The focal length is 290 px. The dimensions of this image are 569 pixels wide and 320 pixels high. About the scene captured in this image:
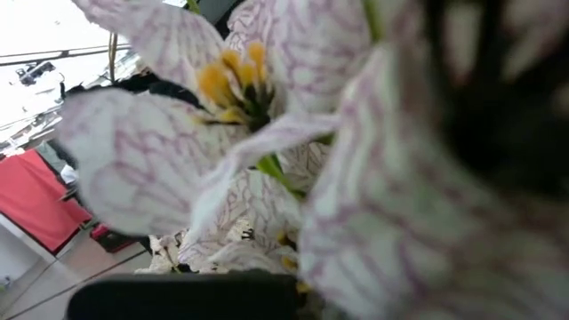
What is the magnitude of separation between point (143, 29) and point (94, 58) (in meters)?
4.880

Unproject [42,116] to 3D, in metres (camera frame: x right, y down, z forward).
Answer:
(-3.639, -0.694, 4.231)

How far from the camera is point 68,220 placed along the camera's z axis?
4.607 metres

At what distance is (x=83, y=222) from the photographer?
475.6 cm

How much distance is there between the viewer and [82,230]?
474.9cm

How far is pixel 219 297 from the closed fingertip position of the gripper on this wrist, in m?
0.076

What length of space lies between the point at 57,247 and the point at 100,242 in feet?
5.731

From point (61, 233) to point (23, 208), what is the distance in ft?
2.049

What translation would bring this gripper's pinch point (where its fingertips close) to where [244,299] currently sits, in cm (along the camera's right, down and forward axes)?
(-1.5, -0.2, -7.4)

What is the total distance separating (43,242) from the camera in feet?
14.166

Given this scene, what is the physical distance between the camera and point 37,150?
4.448 meters

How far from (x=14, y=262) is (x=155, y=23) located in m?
5.941

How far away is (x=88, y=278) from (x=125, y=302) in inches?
157.07

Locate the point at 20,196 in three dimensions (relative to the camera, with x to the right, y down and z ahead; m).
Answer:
(-3.964, 0.495, 4.229)

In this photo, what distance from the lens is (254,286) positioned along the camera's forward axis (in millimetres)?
36

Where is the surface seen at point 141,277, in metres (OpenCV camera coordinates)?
(-0.018, 0.014, 0.035)

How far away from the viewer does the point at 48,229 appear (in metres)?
4.396

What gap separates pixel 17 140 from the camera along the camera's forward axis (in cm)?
424.7

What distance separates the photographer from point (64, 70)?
3.876 meters
